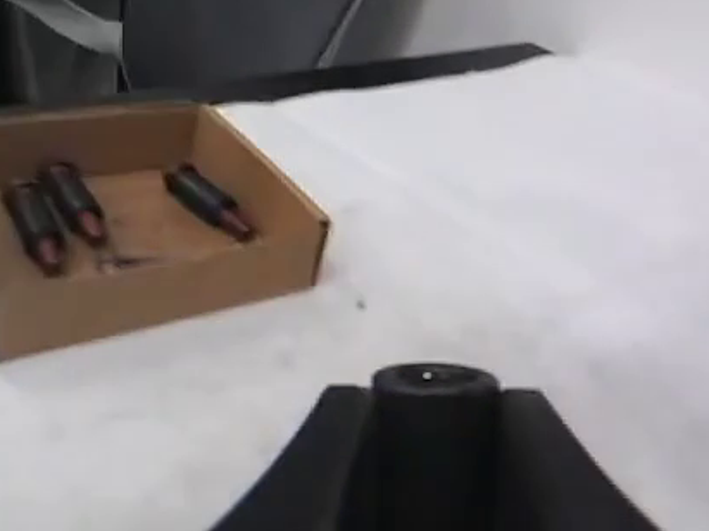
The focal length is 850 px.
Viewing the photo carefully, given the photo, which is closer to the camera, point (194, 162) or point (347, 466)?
point (347, 466)

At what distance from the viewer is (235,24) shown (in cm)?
104.5

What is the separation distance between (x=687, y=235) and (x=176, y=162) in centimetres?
31.3

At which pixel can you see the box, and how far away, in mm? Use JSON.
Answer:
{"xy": [149, 297], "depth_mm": 373}

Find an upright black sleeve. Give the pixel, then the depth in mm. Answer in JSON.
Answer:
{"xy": [426, 526], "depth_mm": 106}

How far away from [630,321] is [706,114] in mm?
373

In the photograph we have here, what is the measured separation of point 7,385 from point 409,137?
1.091 ft

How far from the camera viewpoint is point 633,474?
0.330 meters

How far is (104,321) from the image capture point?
365 mm

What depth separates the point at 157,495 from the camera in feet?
0.979

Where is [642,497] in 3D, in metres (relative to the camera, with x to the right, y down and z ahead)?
(0.109, 0.088, 0.321)

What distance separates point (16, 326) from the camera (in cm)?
34.6

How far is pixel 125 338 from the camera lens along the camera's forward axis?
36.9 centimetres

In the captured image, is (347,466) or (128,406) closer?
(347,466)

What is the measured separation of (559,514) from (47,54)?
6.235ft

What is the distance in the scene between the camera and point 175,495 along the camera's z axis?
0.299 metres

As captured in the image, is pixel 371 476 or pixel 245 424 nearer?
pixel 371 476

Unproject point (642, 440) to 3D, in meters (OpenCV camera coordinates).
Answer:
(0.119, 0.072, 0.348)

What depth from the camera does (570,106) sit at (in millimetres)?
691
